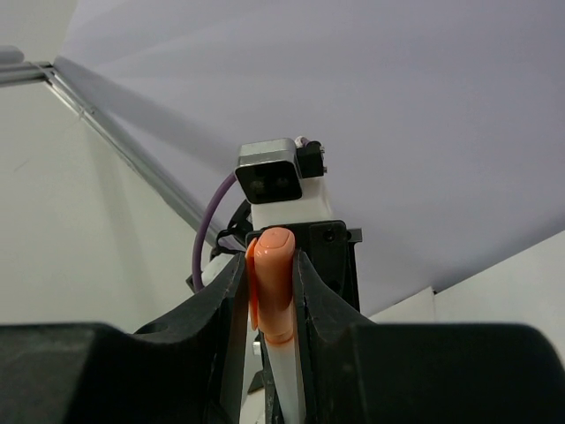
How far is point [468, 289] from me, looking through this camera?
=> About 0.62 m
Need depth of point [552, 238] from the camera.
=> About 0.56 m
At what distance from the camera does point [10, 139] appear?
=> About 0.69 m
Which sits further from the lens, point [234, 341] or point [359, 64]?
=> Point [359, 64]
